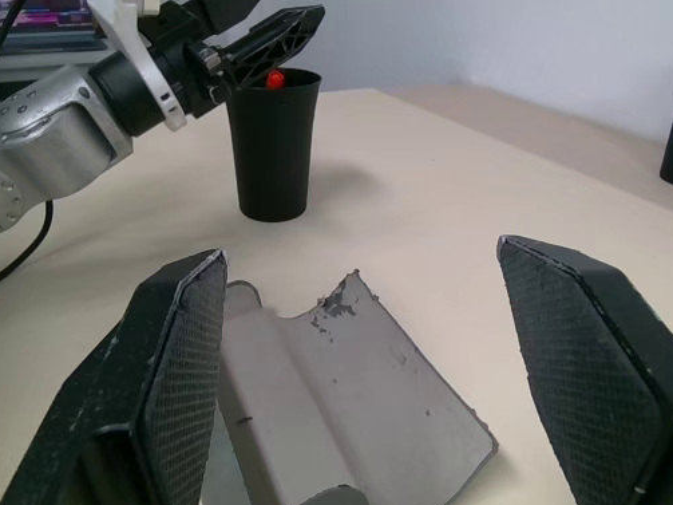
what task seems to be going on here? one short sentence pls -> A robot arm seems to be putting a small red item into a black cup or taking it out.
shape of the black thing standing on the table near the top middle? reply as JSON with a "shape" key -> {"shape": "tapered cylinder"}
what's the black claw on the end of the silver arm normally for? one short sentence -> It's used to grip and hold objects.
What's the camera's distance to the spot at pixel (530, 243)? Measure in centimetres. -> 9.5
